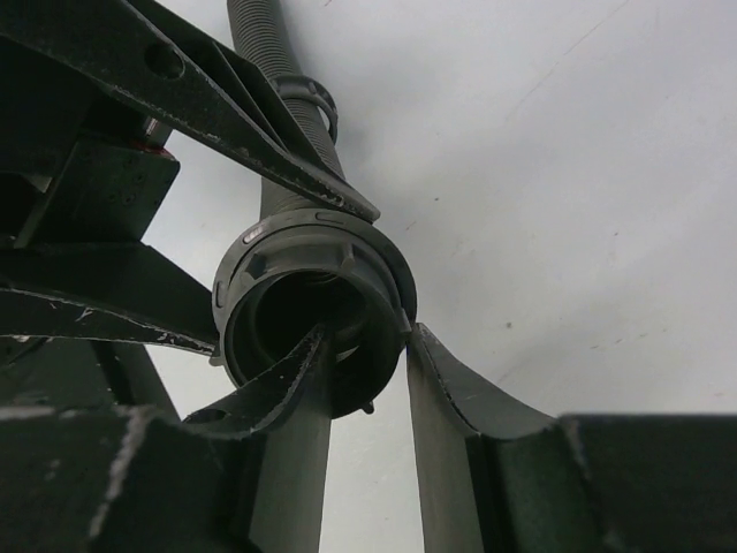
Give the depth of point (509, 279) relative to the camera. A rough figure will do.
32 cm
What's the as-the-crow-flies distance from point (449, 529) to point (670, 214)? A rough figure will do.
32 cm
Please report the distance between the lens and point (607, 513). A rough figure will do.
3 cm
What's the camera's distance to point (222, 36)? A rough figure will do.
43 cm
Find the distance between point (222, 36) and point (595, 106). A rough figure will do.
34 cm
